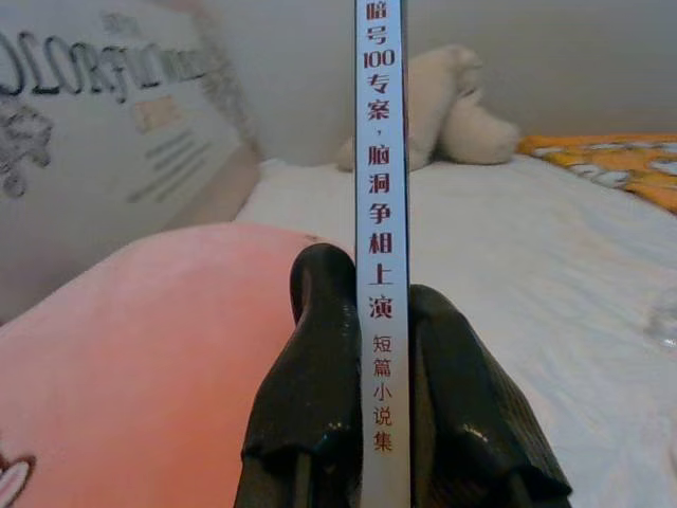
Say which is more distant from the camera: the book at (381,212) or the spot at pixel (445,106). spot at pixel (445,106)
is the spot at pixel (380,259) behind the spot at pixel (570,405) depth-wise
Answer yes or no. no
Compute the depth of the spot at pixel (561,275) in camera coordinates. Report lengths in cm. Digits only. 55.9
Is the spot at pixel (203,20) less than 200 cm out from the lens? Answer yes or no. yes
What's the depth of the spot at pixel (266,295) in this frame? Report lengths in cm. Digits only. 25.1
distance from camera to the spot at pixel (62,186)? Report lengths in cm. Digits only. 42.0
